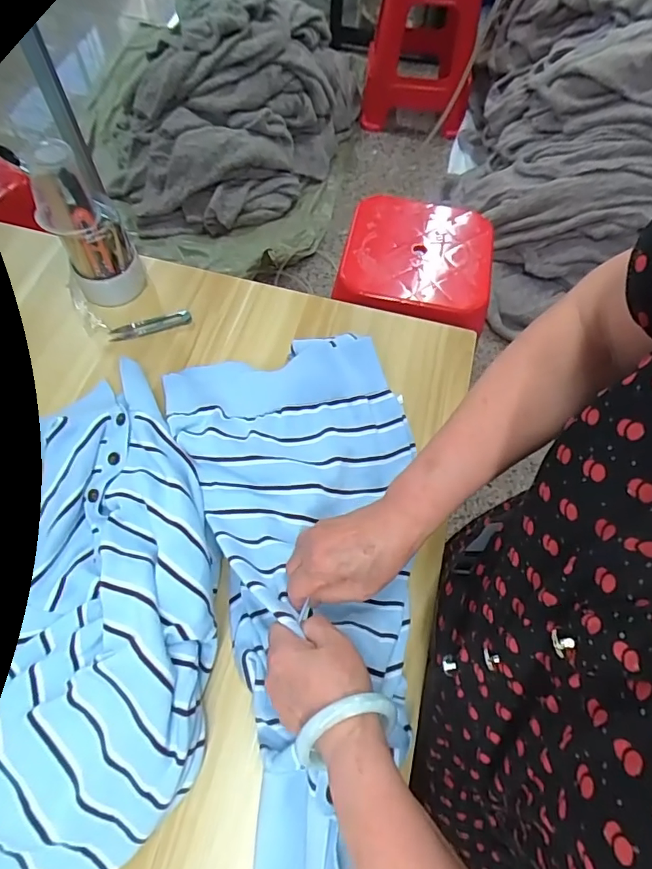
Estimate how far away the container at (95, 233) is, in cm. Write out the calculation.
Endpoints: (34, 147), (130, 301)
True size ≈ 21.2 cm
Size in pixels = √((130 - 34)² + (301 - 147)²) = 181 px
Focal length ≈ 500 px
Distance = focal length · true size / size in pixels = 500 · 21.2 / 181 = 58.6 cm
